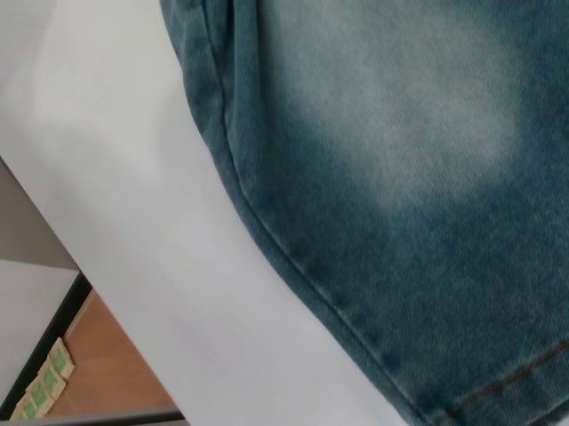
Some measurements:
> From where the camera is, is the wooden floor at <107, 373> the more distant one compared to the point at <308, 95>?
yes
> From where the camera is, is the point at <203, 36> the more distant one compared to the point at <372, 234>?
yes
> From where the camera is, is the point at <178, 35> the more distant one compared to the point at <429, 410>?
yes
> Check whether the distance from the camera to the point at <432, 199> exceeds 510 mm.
no
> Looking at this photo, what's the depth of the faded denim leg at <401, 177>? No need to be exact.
about 234 mm
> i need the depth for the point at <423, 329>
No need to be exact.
about 212 mm
